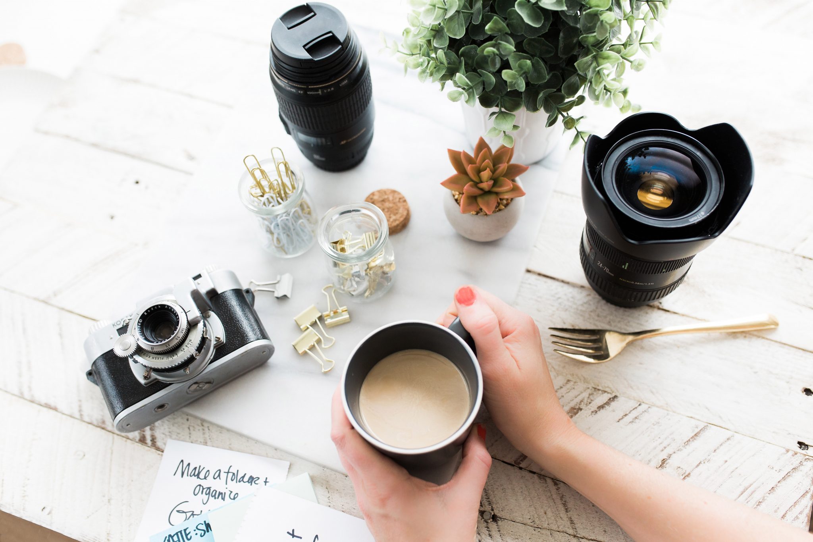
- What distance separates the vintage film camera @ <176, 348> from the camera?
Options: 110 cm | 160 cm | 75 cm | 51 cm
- 51 cm
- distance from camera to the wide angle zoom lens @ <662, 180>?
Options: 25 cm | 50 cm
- 50 cm
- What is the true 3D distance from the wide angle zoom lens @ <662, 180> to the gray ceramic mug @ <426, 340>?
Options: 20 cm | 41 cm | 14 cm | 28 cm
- 20 cm
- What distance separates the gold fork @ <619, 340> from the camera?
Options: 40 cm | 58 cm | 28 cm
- 58 cm
